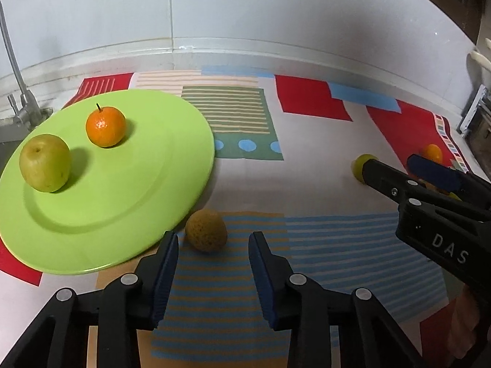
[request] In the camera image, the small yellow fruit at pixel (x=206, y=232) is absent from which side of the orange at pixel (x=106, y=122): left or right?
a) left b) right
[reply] a
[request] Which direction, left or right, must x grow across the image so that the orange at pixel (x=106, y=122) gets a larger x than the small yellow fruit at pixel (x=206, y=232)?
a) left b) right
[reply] a
